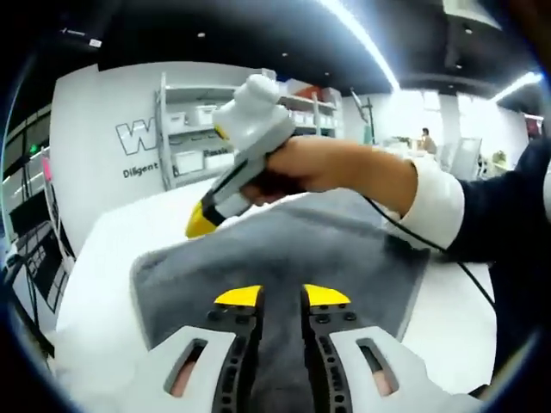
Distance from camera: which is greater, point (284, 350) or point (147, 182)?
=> Point (147, 182).
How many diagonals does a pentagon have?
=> A pentagon has five diagonals.
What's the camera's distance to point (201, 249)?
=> Roughly 27.5 centimeters.
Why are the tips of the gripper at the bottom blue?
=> They're yellow, not blue.
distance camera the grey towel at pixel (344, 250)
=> Roughly 23.5 centimeters.
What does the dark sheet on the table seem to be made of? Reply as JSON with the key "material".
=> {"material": "fabric"}
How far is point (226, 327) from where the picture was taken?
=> Roughly 6.6 centimeters.
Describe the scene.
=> A fisheye view shows a white table with a dark grey cloth spread on it, and a gripper with yellow tips at the bottom edge. A person's arm reaches in from the right, holding a white and black handheld device with a yellow end. Behind are white walls, shelves with bins, and a dark ceiling with bright lights.
